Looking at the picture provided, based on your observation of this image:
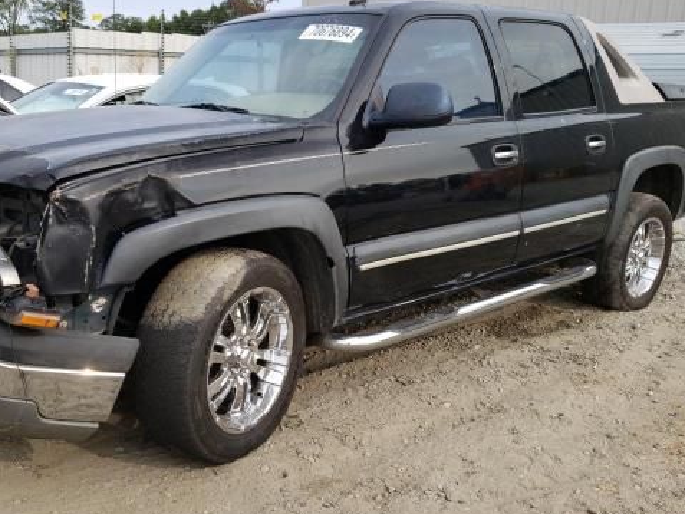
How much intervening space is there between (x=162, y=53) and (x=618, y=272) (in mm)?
14419

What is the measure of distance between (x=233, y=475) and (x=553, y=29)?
3.09 m

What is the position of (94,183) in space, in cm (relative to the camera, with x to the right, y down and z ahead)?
(-79, -24, 226)

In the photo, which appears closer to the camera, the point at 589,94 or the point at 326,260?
the point at 326,260

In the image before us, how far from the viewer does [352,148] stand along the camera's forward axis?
301 centimetres

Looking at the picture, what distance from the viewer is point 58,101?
7.16 m

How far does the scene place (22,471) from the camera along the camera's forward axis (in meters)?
2.75

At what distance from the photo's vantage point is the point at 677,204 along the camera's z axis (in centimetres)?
532

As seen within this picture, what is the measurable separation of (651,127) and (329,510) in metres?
3.40

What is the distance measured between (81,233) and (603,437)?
94.9 inches

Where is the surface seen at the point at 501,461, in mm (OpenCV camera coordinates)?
(653, 841, 3048)

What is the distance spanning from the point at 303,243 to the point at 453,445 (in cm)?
109

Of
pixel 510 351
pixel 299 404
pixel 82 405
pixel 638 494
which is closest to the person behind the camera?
pixel 82 405

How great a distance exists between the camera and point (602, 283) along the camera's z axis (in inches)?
191

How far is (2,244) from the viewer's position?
239 centimetres

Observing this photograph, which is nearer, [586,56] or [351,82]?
[351,82]

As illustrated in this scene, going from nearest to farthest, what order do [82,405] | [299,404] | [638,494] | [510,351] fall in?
[82,405] < [638,494] < [299,404] < [510,351]

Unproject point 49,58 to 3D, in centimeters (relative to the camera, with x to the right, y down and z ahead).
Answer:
(-862, -585, 2061)

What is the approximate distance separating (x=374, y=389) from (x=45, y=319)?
1.82 meters

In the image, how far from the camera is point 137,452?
292cm

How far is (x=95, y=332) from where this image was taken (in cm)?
240

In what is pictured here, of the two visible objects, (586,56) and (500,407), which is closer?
(500,407)

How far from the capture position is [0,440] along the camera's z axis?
293 cm
